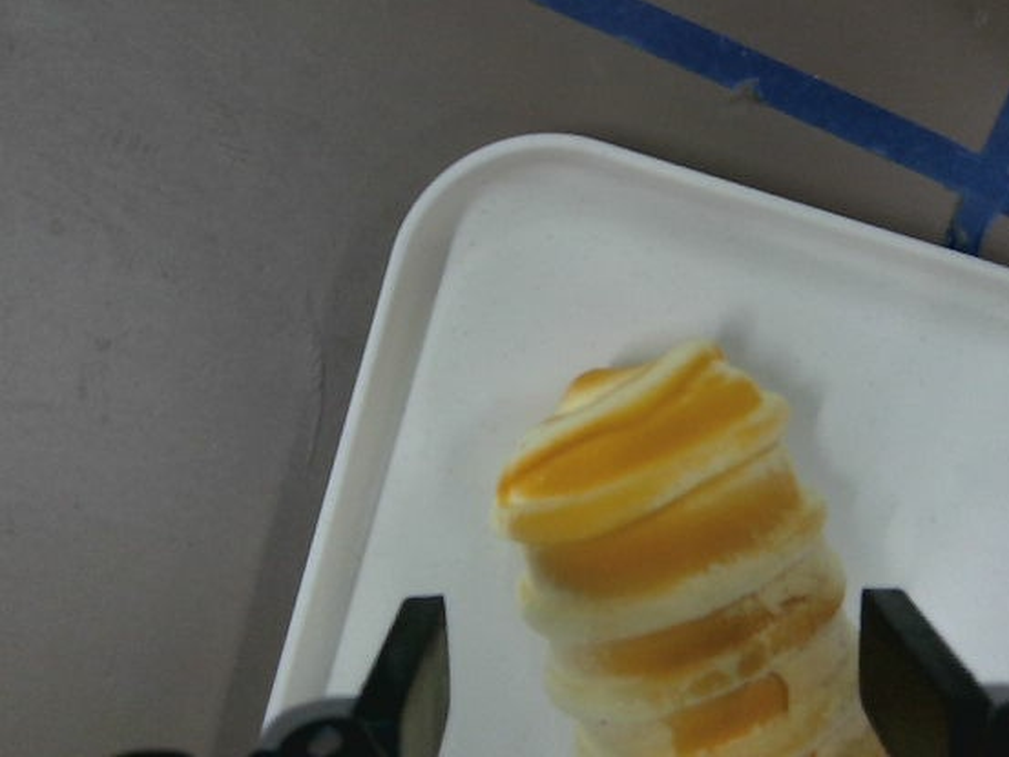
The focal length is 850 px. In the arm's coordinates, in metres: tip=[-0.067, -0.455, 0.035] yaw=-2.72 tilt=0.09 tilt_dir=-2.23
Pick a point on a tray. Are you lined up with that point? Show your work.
Tray: pixel (978, 424)
Where the gripper would land: (649, 624)
Gap right in the picture ~ 0.086 m
Gap up in the picture ~ 0.027 m
Picture right, in the arm's axes = (cos(yaw), sin(yaw)) = (cos(-2.72), sin(-2.72)) = (-0.912, -0.409)
Picture up, in the arm's axes = (-sin(yaw), cos(yaw)) = (0.409, -0.912)
Move = gap right * picture right + gap up * picture up = 0.086 * (-0.912, -0.409) + 0.027 * (0.409, -0.912) = (-0.067, -0.060) m
New position = tip + move = (-0.067, -0.455) + (-0.067, -0.060) = (-0.134, -0.515) m
Length of the move = sqrt((-0.067)**2 + (-0.060)**2) = 0.090 m
Lined up (within 0.02 m)? 0.090 >= 0.02, so no
